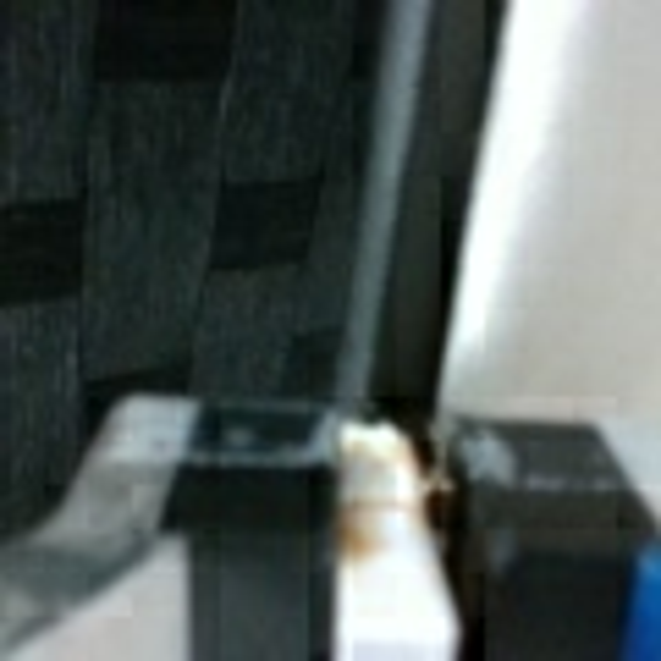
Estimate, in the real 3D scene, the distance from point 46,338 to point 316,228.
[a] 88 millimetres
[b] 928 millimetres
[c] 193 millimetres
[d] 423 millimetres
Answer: [a]
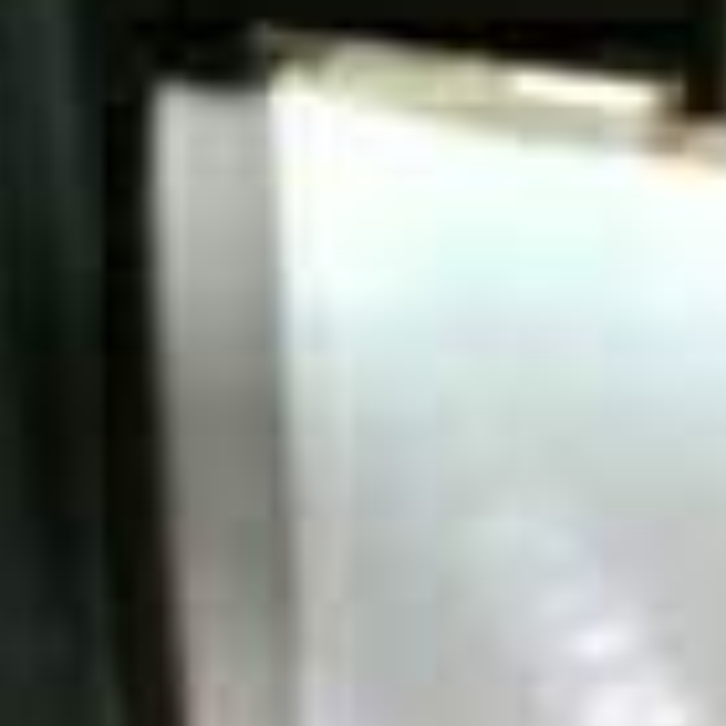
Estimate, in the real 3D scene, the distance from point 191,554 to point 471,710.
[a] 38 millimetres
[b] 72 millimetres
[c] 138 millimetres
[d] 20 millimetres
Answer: [d]
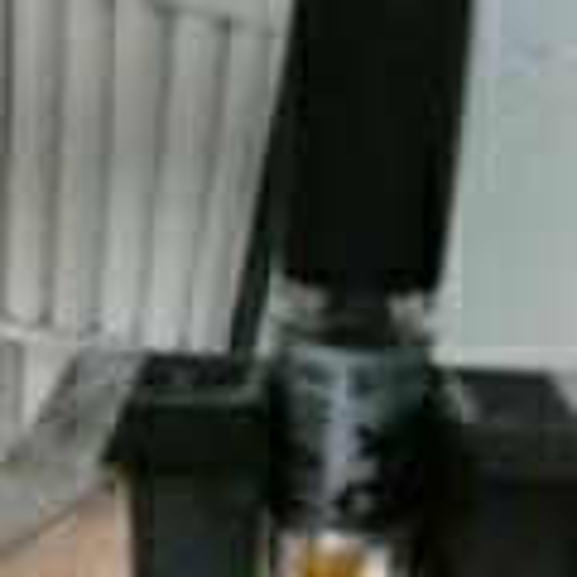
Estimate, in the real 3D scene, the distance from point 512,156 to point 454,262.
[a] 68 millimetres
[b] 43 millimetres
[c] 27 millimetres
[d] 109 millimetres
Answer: [b]
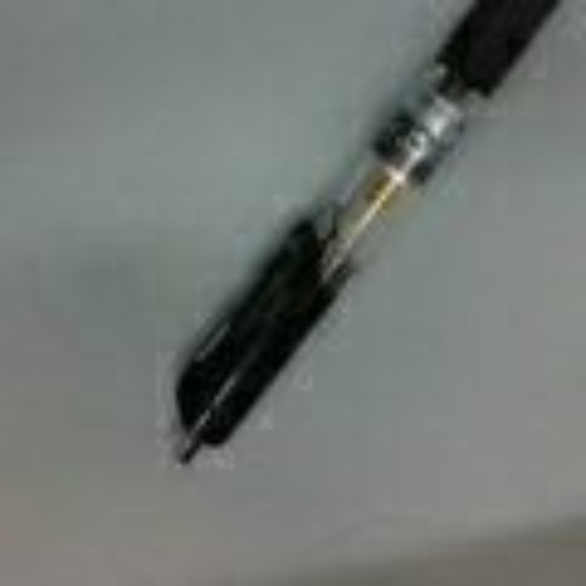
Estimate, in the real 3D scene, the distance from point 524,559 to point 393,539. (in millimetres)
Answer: 31 millimetres
